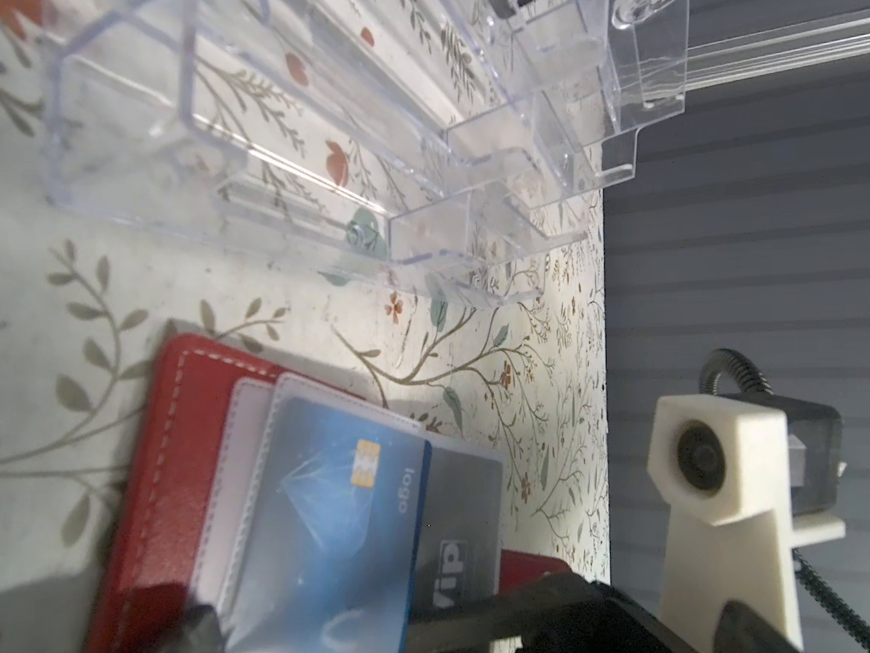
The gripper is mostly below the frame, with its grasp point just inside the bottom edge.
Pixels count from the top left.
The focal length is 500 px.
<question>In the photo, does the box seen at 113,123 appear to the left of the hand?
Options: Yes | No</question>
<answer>Yes</answer>
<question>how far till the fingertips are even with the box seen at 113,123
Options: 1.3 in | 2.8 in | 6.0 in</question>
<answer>1.3 in</answer>
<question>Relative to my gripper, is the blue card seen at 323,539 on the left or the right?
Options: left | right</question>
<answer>left</answer>
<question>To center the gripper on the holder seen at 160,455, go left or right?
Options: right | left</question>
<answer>left</answer>
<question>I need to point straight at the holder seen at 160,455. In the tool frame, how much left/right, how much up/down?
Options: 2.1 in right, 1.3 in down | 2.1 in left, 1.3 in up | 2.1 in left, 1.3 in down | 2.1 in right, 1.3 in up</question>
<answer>2.1 in left, 1.3 in up</answer>
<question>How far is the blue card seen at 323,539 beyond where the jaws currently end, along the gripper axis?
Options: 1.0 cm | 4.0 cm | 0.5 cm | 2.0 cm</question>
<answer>2.0 cm</answer>
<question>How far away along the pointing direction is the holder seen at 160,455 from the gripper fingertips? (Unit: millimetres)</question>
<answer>7 mm</answer>
